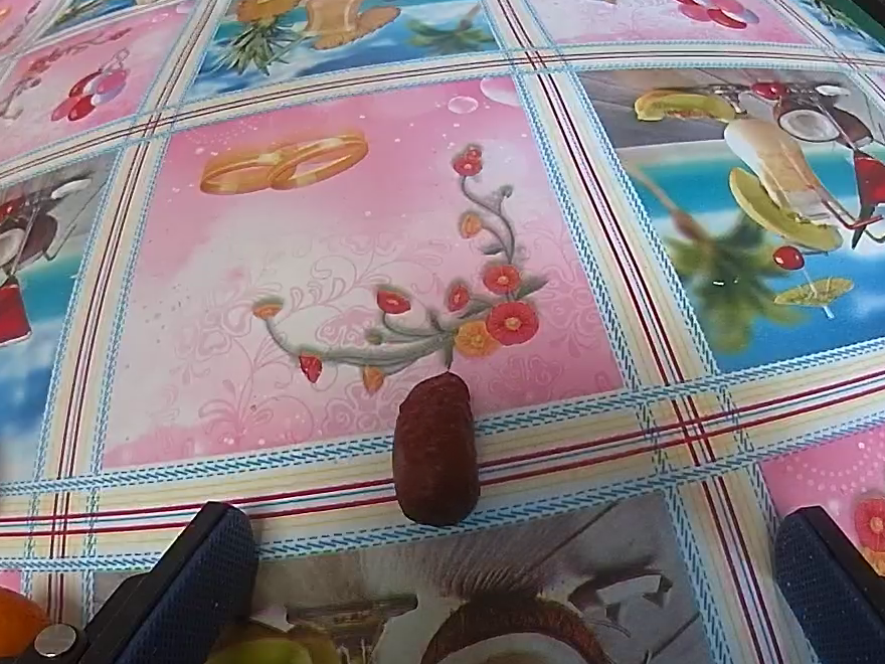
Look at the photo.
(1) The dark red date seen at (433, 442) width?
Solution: 1.5 centimeters
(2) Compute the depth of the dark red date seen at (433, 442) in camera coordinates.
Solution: 11.0 centimeters
